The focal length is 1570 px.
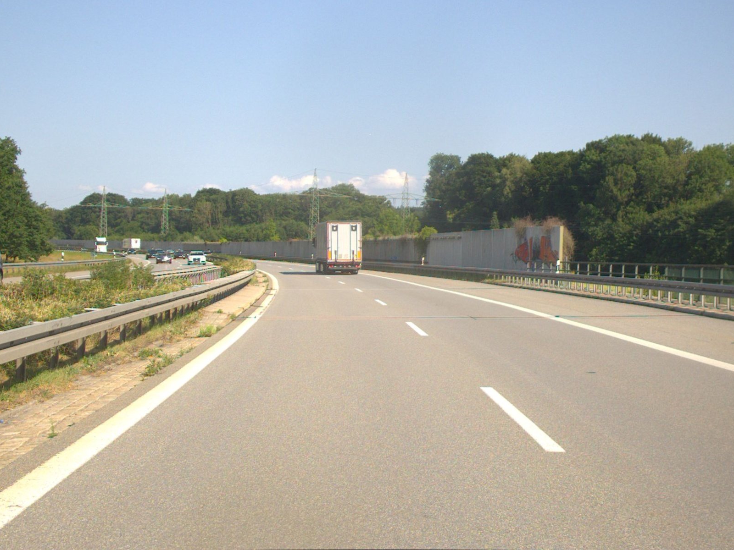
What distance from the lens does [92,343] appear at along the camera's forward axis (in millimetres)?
21177

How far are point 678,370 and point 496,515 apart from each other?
39.8 feet

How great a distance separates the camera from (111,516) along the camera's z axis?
9.25 metres

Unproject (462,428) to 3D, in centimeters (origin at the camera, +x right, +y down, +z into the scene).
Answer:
(84, 134, 1383)

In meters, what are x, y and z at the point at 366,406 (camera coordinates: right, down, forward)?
(0.00, 1.32, 15.87)

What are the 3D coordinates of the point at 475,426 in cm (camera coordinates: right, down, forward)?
(97, 135, 1404)

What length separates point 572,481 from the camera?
10.6 metres

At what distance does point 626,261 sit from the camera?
60.2m

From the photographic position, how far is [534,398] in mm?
16810

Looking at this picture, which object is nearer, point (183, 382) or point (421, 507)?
point (421, 507)

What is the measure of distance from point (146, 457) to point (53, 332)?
177 inches

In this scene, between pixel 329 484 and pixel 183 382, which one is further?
pixel 183 382

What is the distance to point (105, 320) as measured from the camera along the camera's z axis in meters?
20.0

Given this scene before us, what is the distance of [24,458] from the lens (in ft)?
39.0

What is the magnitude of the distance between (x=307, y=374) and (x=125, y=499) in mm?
10103

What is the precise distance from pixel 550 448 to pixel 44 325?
18.7ft

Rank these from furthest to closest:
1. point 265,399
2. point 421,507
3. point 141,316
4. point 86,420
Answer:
point 141,316, point 265,399, point 86,420, point 421,507

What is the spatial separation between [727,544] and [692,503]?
1.30m

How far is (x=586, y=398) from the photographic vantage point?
16896 millimetres

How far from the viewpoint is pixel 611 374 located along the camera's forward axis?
20.0m

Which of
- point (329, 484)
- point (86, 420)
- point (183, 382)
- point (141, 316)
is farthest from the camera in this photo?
point (141, 316)

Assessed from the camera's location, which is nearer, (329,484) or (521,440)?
(329,484)

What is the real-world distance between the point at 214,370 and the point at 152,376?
115cm
